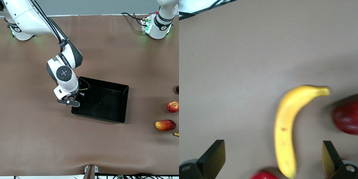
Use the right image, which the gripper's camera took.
Query: Checking: how far is the surface at <293, 104> from the banana located at <288, 131>? (Unit: mm) Reply in plain English.
Result: distance from the surface at <293, 104> to the banana located at <288, 131> is roughly 51mm
Query: Give an estimate of the distance between the surface at <345, 65> and the surface at <326, 48>. (Unit: mm) Reply in plain English.
Result: Measured point to point, the surface at <345, 65> and the surface at <326, 48> are 48mm apart.
Query: From this vantage point, how far off is the surface at <186, 119>? (Unit: mm) Reply in plain English.
Result: The camera is separated from the surface at <186, 119> by 393mm.
Query: i need the depth for the banana located at <288, 131>
(Unit: mm) Reply in plain English.
Result: The depth of the banana located at <288, 131> is 303mm.
Query: Any idea how far the surface at <355, 101> is from the surface at <234, 9>? (Unit: mm) Reply in plain English.
Result: As the crow flies, the surface at <355, 101> to the surface at <234, 9> is 302mm.
Query: I want to know how far the surface at <234, 9> is from the camera. (Unit: mm) Reply in plain English.
Result: The camera sees the surface at <234, 9> at a depth of 353mm.
Query: distance from camera to the surface at <233, 2>? (Unit: mm) Reply in plain English.
Result: The z-distance from the camera to the surface at <233, 2> is 352mm.
